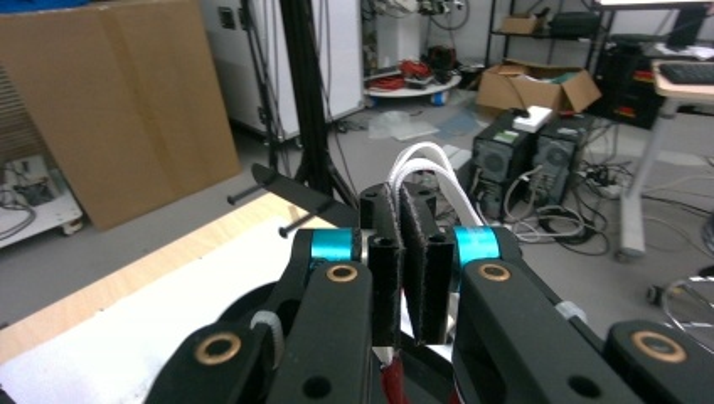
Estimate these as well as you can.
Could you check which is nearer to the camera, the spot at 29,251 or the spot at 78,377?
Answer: spot at 78,377
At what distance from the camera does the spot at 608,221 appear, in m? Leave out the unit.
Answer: 1.5
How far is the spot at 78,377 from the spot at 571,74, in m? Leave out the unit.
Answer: 2.7
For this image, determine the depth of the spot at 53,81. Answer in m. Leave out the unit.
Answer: 1.4
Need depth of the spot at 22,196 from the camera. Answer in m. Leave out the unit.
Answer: 1.7
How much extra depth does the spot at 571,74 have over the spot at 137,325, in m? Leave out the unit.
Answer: 1.8
